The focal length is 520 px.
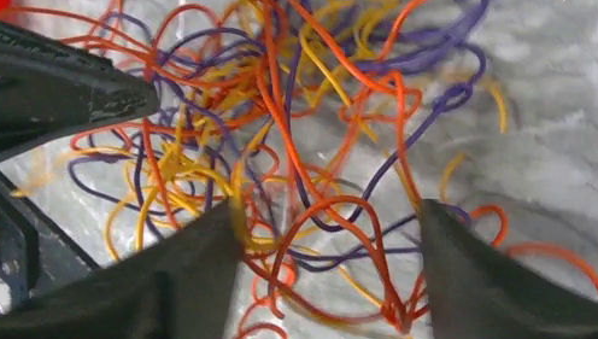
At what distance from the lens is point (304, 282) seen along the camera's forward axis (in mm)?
223

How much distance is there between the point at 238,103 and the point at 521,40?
0.111 meters

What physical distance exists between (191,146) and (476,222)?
130 mm

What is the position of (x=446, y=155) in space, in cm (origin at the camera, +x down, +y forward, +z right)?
(-0.5, 16.3, 4.7)

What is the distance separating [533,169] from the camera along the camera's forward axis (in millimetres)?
145

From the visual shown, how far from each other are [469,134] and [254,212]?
0.342 ft

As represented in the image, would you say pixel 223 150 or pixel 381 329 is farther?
pixel 223 150

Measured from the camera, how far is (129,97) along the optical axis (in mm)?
145

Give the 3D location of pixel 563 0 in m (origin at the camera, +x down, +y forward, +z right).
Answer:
(-0.044, 0.129, 0.069)

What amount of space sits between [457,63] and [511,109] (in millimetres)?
22

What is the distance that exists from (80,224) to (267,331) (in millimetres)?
179

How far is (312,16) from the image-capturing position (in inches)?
6.93

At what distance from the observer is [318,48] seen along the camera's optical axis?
0.187 metres

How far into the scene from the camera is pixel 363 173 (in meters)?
0.188

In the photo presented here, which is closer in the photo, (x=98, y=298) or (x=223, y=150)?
(x=98, y=298)

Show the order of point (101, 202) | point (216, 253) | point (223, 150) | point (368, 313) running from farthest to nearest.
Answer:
point (101, 202), point (223, 150), point (368, 313), point (216, 253)

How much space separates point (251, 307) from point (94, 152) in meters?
0.145

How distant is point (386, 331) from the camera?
198mm

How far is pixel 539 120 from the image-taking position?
0.460 ft

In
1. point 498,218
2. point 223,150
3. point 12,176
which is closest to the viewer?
point 498,218

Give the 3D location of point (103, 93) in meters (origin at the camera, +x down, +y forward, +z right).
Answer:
(-0.020, 0.139, -0.050)

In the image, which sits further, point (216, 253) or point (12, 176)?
point (12, 176)

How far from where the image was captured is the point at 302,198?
0.205 meters
